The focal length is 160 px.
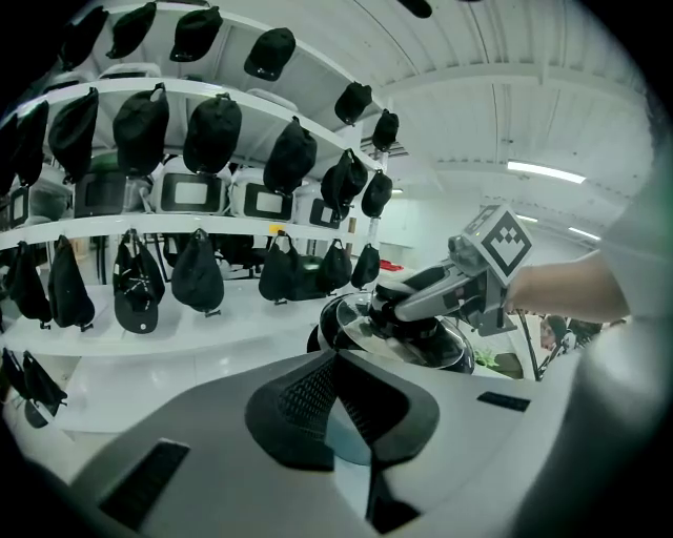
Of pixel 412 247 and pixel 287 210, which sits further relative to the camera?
pixel 412 247

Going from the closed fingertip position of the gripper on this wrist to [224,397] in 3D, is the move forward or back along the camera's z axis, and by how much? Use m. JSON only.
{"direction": "back", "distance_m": 0.067}

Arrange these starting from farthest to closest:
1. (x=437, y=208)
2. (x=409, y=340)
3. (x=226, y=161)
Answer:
(x=437, y=208) → (x=226, y=161) → (x=409, y=340)

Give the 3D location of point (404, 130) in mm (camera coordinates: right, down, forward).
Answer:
(1051, -2114, 1821)

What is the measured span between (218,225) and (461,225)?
4706 millimetres

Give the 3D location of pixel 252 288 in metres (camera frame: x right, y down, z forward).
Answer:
(-0.496, 0.107, 0.904)

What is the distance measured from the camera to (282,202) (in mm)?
700

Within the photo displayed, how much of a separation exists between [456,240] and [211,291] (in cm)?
54.4

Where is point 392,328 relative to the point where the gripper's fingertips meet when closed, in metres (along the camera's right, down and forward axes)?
(0.068, 0.022, 0.085)

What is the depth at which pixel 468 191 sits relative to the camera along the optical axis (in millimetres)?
3110

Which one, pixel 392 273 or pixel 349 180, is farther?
pixel 392 273

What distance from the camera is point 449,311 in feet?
0.520

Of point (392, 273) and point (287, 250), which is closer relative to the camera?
point (287, 250)

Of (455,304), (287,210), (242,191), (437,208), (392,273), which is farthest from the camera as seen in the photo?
(437,208)

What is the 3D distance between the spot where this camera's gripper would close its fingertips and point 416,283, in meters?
0.174

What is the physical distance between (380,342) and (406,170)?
15.025 feet

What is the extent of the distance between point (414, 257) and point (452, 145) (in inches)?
111.75

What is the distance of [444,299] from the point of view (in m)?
0.158

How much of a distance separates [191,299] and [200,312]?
0.326m

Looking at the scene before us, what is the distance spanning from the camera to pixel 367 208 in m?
0.828

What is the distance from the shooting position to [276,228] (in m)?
0.526

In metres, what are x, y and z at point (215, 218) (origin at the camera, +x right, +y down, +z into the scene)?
(-0.349, -0.155, 0.389)

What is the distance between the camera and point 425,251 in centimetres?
392.2

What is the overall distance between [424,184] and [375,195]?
4.360 metres

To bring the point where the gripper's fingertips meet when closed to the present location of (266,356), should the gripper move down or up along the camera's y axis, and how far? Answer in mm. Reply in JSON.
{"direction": "down", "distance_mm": 235}

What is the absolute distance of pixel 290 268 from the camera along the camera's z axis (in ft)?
1.710

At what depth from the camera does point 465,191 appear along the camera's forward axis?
3161mm
